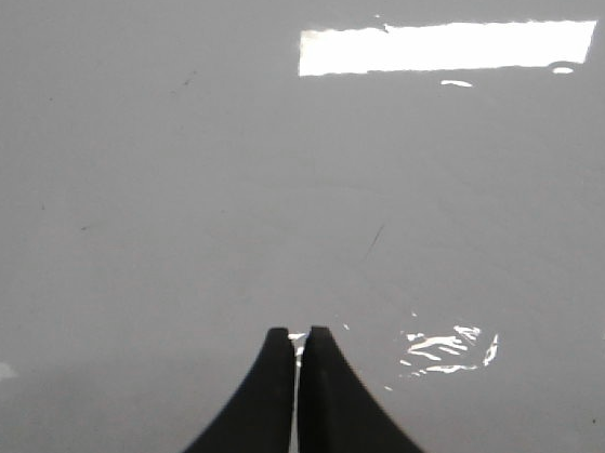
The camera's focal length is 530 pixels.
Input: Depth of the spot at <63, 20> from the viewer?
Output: Around 0.219 m
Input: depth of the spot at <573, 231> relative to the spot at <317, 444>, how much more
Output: Around 0.136 m
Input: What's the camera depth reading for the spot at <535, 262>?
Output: Around 0.210 m
